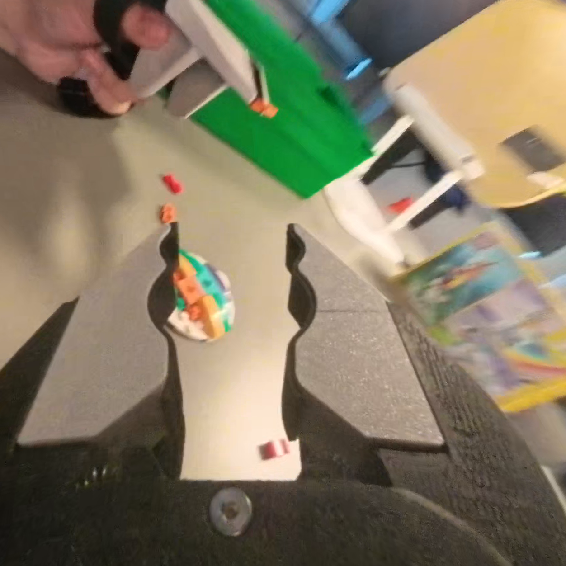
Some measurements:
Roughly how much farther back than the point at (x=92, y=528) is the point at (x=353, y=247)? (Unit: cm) 47.2
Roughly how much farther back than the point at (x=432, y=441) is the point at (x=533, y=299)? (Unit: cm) 35.7
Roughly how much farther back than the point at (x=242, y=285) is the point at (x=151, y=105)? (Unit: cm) 4.7
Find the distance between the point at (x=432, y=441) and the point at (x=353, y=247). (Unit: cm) 46.2
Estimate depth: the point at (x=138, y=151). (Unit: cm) 26.7
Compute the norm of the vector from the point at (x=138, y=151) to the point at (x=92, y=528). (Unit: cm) 27.4
